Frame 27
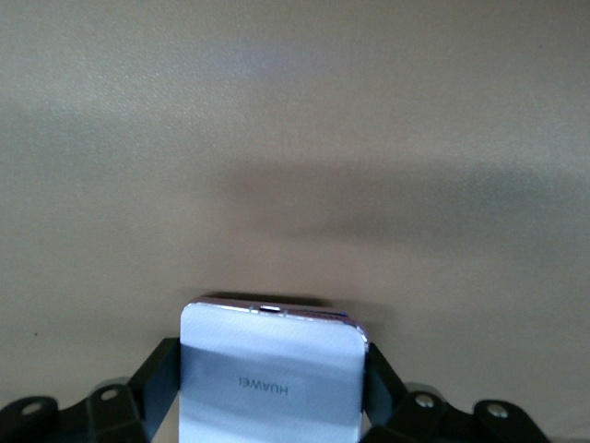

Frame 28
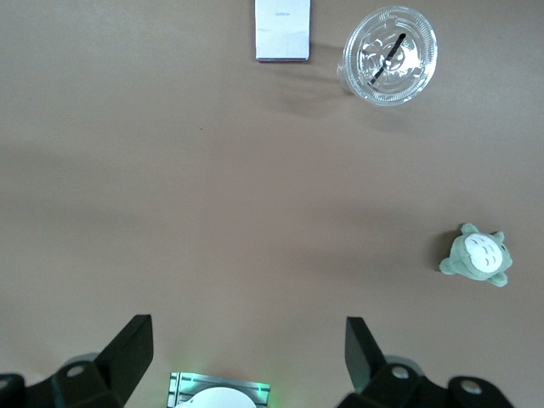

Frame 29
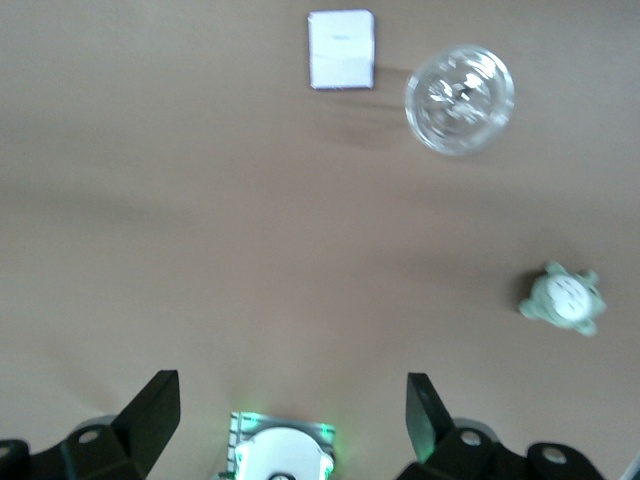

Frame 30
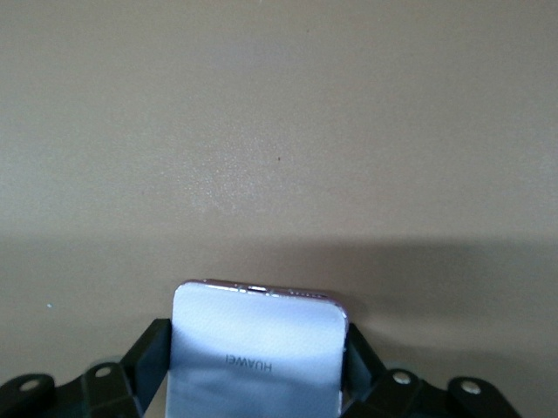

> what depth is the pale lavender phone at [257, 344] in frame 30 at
13.3 cm
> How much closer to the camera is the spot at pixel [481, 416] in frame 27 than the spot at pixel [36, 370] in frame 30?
7.1 cm
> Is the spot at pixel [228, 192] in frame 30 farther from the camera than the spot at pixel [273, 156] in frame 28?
Nope
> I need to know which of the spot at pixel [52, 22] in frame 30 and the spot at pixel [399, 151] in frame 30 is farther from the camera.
The spot at pixel [52, 22] in frame 30
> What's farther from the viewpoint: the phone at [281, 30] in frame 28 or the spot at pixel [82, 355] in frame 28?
The spot at pixel [82, 355] in frame 28
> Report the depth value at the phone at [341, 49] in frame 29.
46.7 cm
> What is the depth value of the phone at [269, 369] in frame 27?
13.3 cm
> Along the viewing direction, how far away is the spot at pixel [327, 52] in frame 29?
46.9 cm
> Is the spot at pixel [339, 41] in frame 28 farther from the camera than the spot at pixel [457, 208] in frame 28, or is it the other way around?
The spot at pixel [457, 208] in frame 28
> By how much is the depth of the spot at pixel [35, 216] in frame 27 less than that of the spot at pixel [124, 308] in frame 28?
44.3 cm
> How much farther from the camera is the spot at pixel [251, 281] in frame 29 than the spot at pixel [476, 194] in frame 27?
46.9 cm
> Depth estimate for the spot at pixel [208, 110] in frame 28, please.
49.4 cm
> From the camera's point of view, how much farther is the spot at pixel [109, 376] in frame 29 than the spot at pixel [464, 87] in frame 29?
33.4 cm
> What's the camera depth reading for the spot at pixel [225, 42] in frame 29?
48.2 cm
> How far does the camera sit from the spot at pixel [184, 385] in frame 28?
64.5 cm
